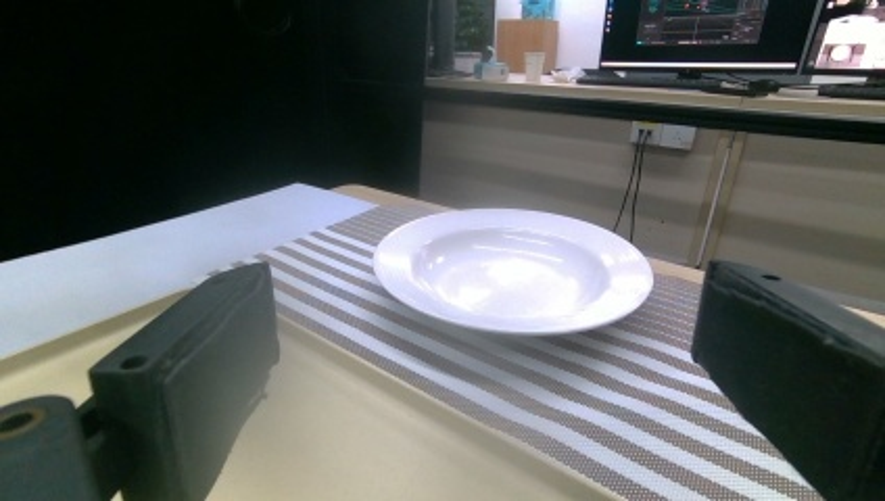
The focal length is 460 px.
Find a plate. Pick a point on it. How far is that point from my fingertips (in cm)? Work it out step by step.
Where the fingertips would meet: at (477, 276), depth ≈ 11.2 cm
Plate: at (501, 270), depth ≈ 39.5 cm
Forward = object depth - fingertip depth = 39.5 - 11.2 = 28.3 cm
Right of the fingertips ≈ 4.3 cm
Down from the fingertips ≈ 1.1 cm
Straight-line distance = sqrt(forward^2 + right^2 + down^2) = sqrt(28.3^2 + 4.3^2 + 1.1^2) = 28.6 cm
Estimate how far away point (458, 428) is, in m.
0.231
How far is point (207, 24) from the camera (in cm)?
125.6
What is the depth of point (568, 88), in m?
1.302
